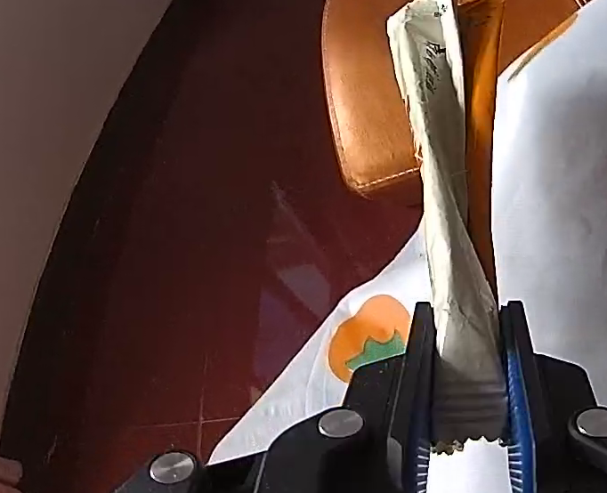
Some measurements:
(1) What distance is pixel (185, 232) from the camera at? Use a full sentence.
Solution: The distance from the camera to pixel (185, 232) is 134 centimetres.
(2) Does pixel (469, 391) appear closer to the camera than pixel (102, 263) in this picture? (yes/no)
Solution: Yes.
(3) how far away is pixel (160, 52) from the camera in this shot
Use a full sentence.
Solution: The camera's distance to pixel (160, 52) comes out to 193 centimetres.
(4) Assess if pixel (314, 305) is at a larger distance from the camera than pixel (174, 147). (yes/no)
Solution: No.
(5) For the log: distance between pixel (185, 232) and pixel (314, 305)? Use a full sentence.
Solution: A straight line from pixel (185, 232) to pixel (314, 305) would be 46 centimetres long.
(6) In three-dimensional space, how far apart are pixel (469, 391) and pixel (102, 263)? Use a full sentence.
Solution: The real-world distance between pixel (469, 391) and pixel (102, 263) is approximately 145 centimetres.
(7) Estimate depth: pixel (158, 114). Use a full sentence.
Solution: The camera is separated from pixel (158, 114) by 178 centimetres.
